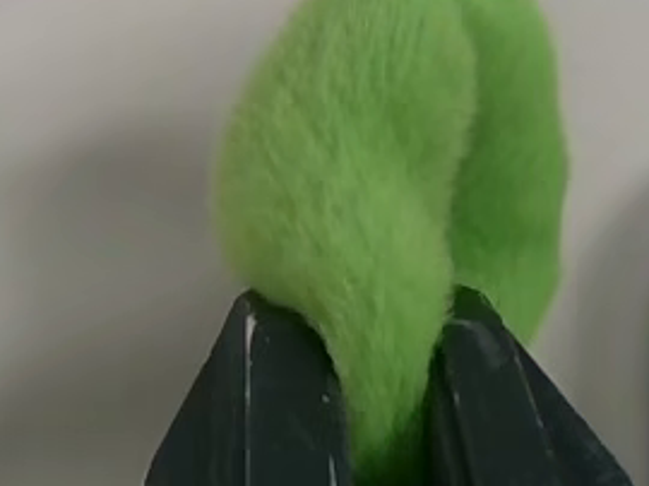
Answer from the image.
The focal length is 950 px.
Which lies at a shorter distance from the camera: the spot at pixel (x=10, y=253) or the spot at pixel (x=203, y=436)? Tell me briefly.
It's the spot at pixel (x=203, y=436).
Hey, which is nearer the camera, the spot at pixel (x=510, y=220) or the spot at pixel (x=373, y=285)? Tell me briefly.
The spot at pixel (x=373, y=285) is nearer the lens.
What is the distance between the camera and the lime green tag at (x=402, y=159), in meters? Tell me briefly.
0.080 m.
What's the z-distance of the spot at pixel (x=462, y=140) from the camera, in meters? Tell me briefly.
Roughly 0.087 m.
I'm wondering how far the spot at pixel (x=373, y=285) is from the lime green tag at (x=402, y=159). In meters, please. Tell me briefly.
About 0.012 m, straight-line.
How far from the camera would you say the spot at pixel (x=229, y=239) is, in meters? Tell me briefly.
0.081 m.
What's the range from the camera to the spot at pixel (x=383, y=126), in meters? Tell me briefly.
I'd estimate 0.079 m.
